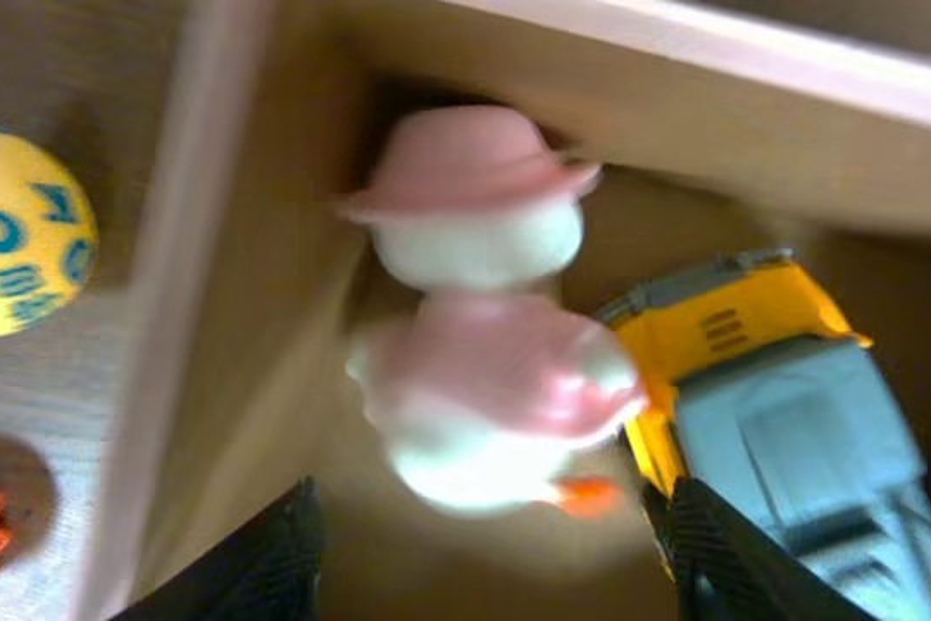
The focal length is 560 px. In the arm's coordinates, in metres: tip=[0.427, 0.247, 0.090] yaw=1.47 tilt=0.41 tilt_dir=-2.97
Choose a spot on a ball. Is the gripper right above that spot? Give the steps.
Ball: pixel (16, 235)
Spot straight below the gripper: (501, 447)
Offset right in the image ≈ -0.141 m
Offset up in the image ≈ 0.053 m
Image right, in the arm's axes = (cos(yaw), sin(yaw)) = (cos(1.47), sin(1.47)) = (0.101, 0.995)
Image up, in the arm's axes = (-sin(yaw), cos(yaw)) = (-0.995, 0.101)
Move = offset right · image right + offset up · image up = -0.141 · (0.101, 0.995) + 0.053 · (-0.995, 0.101) = (-0.067, -0.135) m
New position = tip + move = (0.427, 0.247) + (-0.067, -0.135) = (0.360, 0.112) m
Distance to move = √((-0.067)² + (-0.135)²) = 0.151 m
Lined up (within 0.02 m)? 0.151 ≥ 0.02, so no
